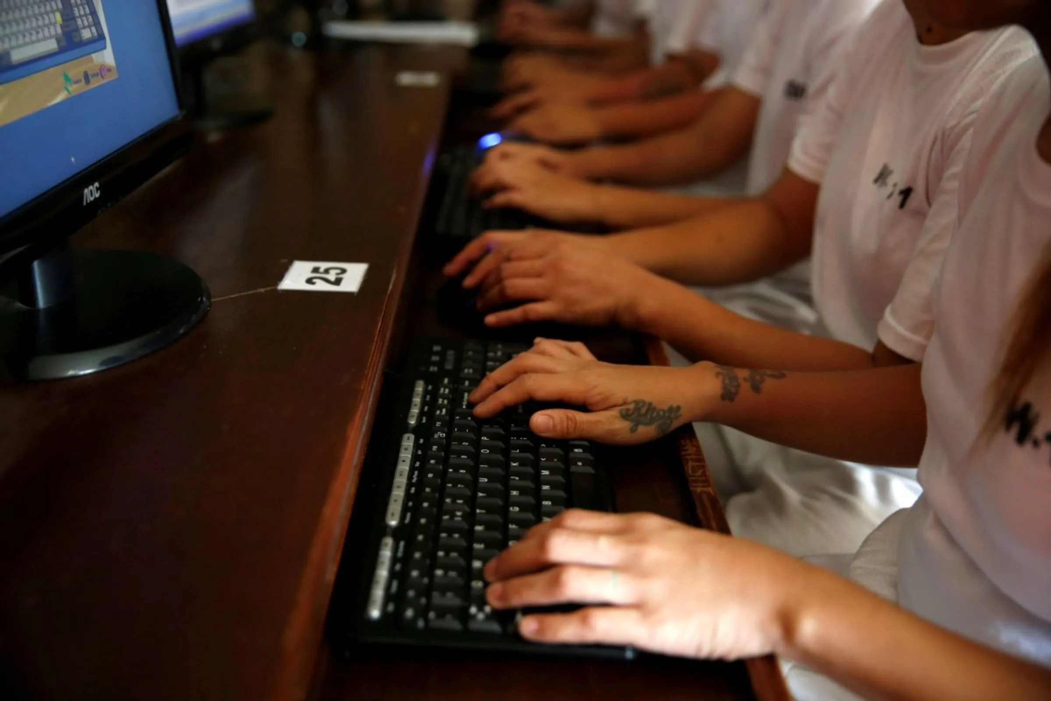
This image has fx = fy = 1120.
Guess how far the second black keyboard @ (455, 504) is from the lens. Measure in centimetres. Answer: 105.2 cm
